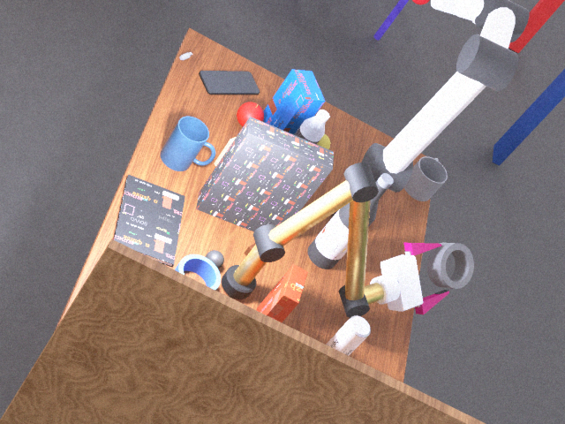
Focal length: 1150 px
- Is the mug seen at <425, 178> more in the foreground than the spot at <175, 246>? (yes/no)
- no
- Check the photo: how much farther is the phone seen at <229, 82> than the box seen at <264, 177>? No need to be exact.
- 0.4 m
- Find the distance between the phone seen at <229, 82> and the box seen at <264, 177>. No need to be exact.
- 0.5 m
